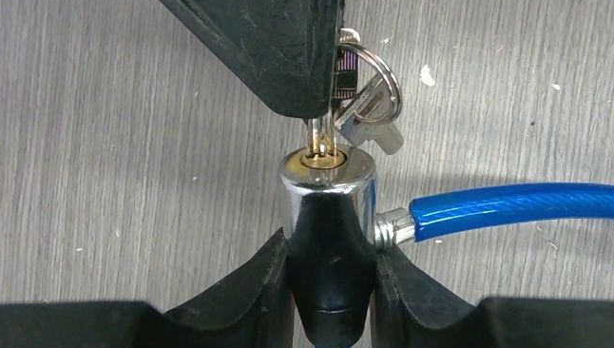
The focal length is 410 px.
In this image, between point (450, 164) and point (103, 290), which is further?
point (103, 290)

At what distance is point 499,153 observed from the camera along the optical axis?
197mm

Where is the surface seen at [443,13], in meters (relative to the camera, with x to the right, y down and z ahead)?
(0.068, -0.080, 0.202)

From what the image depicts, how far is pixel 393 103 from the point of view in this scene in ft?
0.325

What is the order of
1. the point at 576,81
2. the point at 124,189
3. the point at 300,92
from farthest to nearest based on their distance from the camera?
the point at 124,189 > the point at 576,81 > the point at 300,92

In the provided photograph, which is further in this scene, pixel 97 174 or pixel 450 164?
pixel 97 174

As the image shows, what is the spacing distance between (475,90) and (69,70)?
0.217 meters

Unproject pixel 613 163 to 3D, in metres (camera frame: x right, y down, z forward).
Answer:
(0.150, -0.005, 0.188)

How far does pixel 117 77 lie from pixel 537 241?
0.236 m

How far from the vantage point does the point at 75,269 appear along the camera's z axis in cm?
23.6

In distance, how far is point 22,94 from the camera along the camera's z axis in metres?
0.240

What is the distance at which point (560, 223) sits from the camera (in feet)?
0.632

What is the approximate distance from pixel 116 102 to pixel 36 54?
0.176 ft

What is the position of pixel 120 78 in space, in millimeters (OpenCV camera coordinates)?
(-100, -51, 231)

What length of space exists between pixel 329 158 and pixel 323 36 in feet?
0.103

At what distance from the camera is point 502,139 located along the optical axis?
0.197m

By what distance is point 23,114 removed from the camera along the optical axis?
0.241 metres

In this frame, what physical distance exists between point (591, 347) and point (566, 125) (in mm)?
197

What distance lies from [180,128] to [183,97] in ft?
0.055

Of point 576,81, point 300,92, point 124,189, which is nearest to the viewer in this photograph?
point 300,92

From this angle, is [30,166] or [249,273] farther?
[30,166]

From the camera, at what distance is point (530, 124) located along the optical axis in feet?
0.639

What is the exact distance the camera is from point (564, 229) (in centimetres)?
19.2
